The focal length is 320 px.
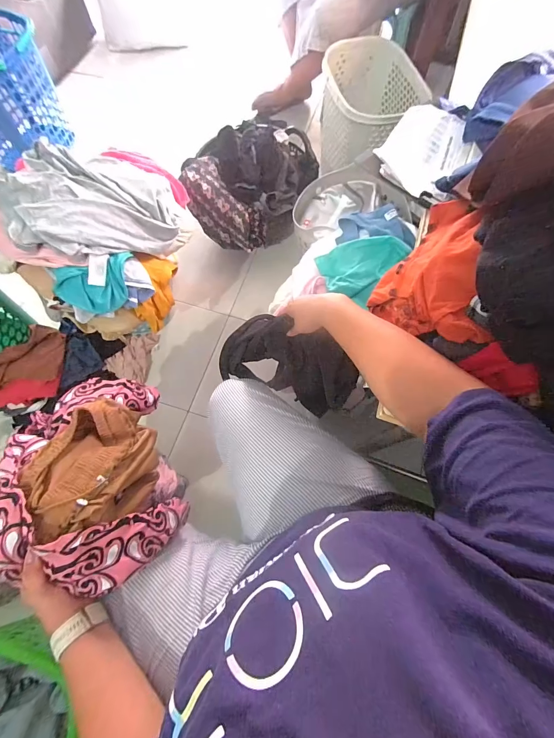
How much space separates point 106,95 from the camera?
1.86m

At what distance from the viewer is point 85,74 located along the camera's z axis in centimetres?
175.9

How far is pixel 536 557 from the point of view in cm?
19.6

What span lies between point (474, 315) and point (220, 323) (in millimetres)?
989

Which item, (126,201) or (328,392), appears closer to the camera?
(328,392)

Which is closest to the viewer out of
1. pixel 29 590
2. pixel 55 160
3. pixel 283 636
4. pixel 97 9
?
pixel 283 636

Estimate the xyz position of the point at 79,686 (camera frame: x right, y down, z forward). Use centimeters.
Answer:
(-24.0, 38.6, 39.1)

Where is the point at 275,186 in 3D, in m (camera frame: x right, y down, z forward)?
(-0.005, -0.600, 1.059)

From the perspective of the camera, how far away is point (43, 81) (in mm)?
1334

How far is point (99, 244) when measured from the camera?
2.136 feet

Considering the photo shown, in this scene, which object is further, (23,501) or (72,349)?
(72,349)

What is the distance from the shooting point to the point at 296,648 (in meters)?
0.24

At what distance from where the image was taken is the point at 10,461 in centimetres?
50.0

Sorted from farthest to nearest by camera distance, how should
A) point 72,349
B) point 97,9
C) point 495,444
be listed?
point 97,9, point 72,349, point 495,444

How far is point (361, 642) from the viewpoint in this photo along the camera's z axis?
8.30 inches

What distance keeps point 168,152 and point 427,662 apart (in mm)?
2637

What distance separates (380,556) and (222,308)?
1086mm

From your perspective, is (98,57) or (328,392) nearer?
(328,392)

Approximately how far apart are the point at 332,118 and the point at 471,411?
55.19 inches

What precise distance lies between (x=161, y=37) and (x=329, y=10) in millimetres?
1387

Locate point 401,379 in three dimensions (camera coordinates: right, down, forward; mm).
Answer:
(143, 12, 371)

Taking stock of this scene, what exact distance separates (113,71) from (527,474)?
2.64m

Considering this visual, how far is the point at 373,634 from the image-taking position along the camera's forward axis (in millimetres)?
210
